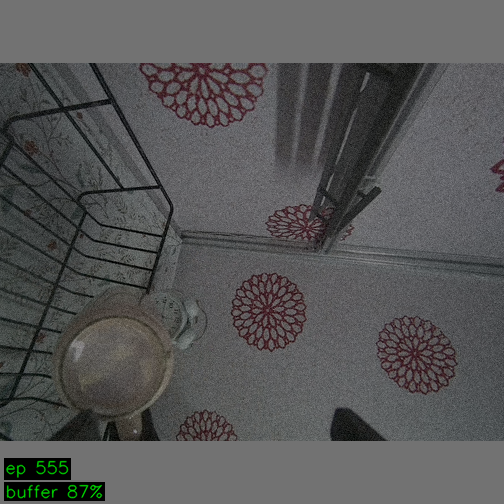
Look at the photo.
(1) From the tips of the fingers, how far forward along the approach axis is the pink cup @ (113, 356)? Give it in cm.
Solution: around 7.9cm
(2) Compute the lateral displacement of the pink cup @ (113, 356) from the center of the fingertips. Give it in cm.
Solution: left 7.5cm
